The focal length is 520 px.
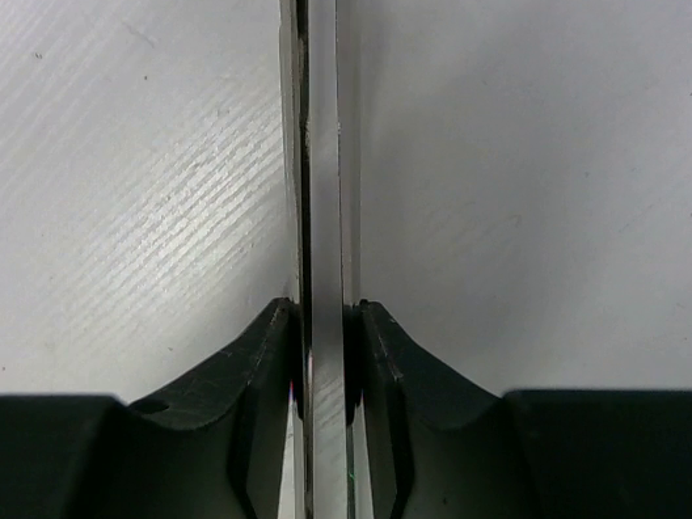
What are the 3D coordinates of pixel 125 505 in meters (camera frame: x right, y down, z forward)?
(-0.018, 0.020, 0.042)

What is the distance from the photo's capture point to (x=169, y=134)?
5.43 inches

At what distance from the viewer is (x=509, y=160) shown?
0.141 m

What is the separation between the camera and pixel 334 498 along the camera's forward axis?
166 millimetres

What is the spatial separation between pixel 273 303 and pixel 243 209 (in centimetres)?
2.8

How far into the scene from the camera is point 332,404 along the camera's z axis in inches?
6.21

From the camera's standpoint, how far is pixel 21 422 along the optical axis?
33 mm

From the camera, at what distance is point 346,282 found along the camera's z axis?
14.9 centimetres

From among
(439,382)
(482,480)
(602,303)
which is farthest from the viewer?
(602,303)

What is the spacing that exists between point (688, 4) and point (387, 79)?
0.079 m

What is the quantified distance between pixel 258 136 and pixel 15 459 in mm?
116

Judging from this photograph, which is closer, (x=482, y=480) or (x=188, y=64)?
(x=482, y=480)

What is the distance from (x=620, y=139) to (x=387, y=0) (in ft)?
0.238

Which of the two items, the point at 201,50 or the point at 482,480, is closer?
the point at 482,480

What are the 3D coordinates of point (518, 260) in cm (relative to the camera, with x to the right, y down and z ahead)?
(4.9, 0.0, 14.8)

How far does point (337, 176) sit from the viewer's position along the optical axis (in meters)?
0.141

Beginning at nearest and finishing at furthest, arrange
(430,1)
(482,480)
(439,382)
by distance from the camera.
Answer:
(482,480) < (439,382) < (430,1)

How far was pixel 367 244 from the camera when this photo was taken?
14.6 centimetres

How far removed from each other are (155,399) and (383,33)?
104mm

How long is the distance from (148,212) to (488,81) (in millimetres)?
99

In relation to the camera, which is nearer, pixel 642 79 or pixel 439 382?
pixel 439 382

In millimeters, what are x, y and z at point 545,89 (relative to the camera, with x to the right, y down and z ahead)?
(53, -45, 136)

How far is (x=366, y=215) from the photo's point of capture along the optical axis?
144 mm
